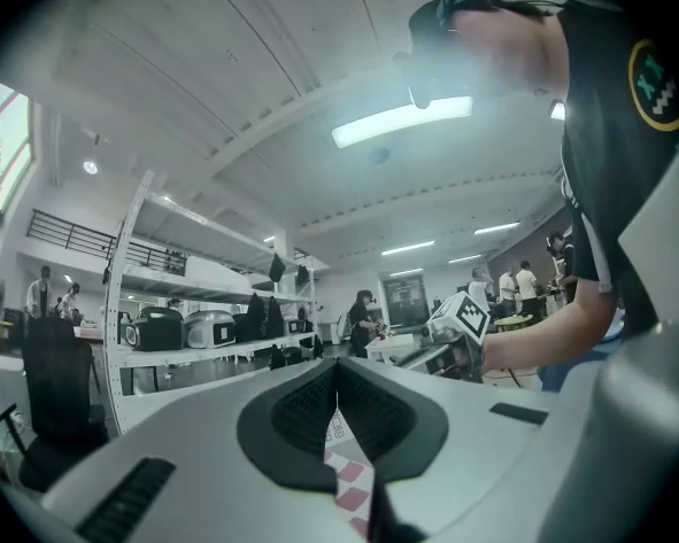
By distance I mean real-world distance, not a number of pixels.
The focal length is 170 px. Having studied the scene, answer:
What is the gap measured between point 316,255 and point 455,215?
10.963 ft

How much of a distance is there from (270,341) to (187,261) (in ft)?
22.376

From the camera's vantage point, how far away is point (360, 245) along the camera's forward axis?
4.399 metres

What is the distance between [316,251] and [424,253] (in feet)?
11.565

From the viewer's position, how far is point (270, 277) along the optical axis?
1534 millimetres

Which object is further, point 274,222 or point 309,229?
point 309,229

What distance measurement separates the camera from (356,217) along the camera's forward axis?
9.755 feet

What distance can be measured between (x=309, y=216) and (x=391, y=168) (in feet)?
5.105

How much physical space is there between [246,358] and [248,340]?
3217 mm

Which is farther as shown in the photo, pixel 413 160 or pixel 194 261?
pixel 194 261

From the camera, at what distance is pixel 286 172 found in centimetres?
193.5

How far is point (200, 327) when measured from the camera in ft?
2.943

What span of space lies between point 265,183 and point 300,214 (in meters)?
0.897

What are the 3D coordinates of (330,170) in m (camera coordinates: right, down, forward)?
(-0.106, -1.281, 2.019)

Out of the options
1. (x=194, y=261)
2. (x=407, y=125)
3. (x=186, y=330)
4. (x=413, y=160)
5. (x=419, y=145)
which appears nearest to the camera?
(x=186, y=330)

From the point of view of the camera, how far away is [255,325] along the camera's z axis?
3.953ft

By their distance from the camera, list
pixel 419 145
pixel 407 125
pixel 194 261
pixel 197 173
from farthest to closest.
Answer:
pixel 194 261 → pixel 419 145 → pixel 197 173 → pixel 407 125

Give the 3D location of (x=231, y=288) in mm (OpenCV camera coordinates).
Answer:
(-750, 118, 1077)

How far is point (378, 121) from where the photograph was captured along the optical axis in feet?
3.671

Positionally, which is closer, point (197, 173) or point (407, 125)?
point (407, 125)

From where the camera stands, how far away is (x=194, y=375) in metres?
2.322

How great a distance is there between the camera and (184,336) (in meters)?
0.835

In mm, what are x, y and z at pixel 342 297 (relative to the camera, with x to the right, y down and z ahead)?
(118, 878, 5705)
